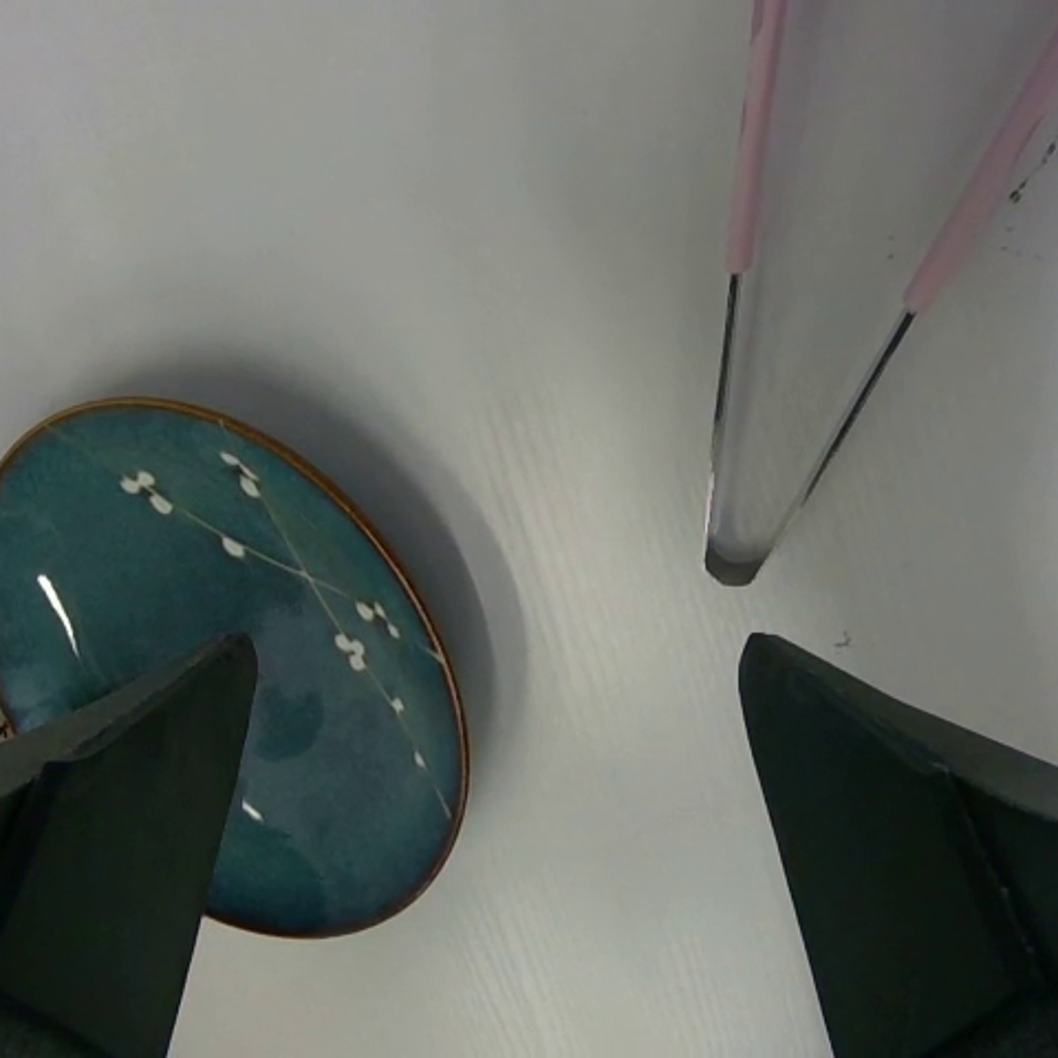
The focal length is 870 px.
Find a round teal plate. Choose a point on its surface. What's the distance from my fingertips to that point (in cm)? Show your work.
Where the fingertips would meet: at (494, 651), depth ≈ 14.9 cm
Round teal plate: at (146, 530), depth ≈ 31.3 cm
Forward = object depth − fingertip depth = 31.3 − 14.9 = 16.4 cm
Right of the fingertips ≈ -12.9 cm
Down from the fingertips ≈ -2.2 cm
Total distance = √(forward² + right² + down²) = √(16.4² + (-12.9)² + (-2.2)²) = 21.0 cm
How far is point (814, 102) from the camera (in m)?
0.20
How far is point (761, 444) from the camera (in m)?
0.23
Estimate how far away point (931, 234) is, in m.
0.20
